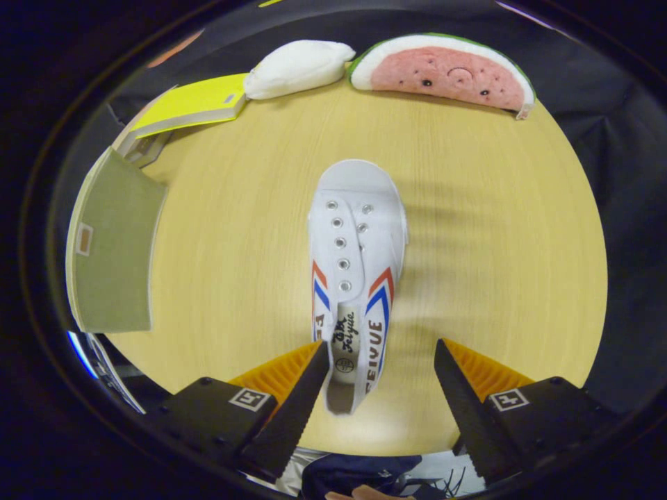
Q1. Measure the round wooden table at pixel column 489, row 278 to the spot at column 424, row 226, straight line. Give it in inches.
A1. 3.7 inches

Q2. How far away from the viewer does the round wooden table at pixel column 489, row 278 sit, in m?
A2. 0.188 metres

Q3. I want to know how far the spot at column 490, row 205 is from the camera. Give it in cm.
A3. 20.4 centimetres

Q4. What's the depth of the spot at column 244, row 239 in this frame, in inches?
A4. 9.6 inches

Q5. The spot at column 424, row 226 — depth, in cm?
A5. 21.2 centimetres

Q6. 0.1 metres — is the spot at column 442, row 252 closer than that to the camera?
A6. no

